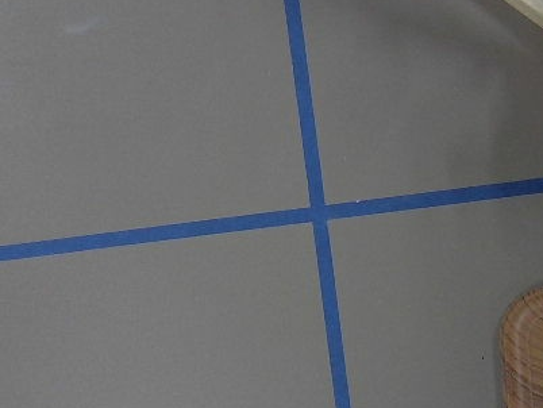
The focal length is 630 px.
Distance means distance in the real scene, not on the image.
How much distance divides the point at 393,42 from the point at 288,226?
0.140 meters

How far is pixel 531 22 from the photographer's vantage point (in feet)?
1.334

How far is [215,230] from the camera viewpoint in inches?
16.63

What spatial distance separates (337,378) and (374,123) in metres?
0.173

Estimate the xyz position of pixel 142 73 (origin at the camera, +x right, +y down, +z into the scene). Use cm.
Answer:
(-8.5, -8.6, 42.7)

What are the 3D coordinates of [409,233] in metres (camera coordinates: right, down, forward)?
(0.092, 0.019, 0.411)

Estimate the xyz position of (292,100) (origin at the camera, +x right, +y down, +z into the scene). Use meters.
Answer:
(0.014, -0.068, 0.419)

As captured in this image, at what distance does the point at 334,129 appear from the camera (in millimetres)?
417

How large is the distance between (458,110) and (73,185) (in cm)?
26.0

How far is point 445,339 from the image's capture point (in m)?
0.408

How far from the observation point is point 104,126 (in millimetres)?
429

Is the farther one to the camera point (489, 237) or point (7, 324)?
point (7, 324)

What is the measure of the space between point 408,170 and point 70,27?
0.795 ft

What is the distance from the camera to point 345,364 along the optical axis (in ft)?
1.359

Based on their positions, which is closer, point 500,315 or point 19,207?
point 500,315

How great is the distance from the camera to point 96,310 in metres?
0.428

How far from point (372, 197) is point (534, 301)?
0.125 metres

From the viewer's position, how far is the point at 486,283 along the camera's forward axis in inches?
15.99

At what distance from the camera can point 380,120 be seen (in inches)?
16.30

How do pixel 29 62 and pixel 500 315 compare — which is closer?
pixel 500 315

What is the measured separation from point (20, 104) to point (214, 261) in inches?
6.47
